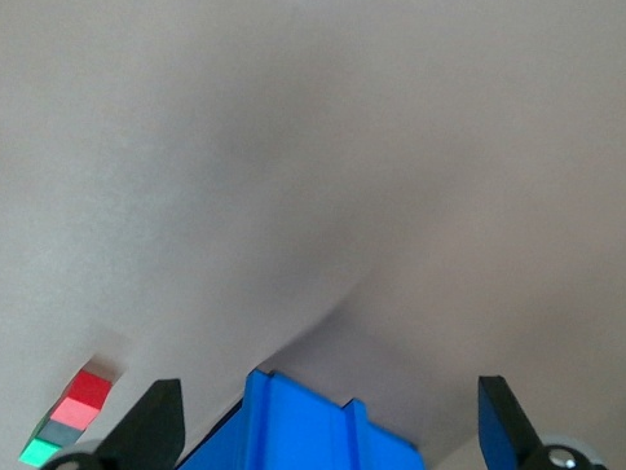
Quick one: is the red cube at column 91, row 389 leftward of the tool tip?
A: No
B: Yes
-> B
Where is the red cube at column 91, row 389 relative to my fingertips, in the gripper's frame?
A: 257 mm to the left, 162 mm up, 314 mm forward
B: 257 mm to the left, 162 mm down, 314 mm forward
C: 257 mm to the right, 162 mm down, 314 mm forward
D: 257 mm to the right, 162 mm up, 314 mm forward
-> B
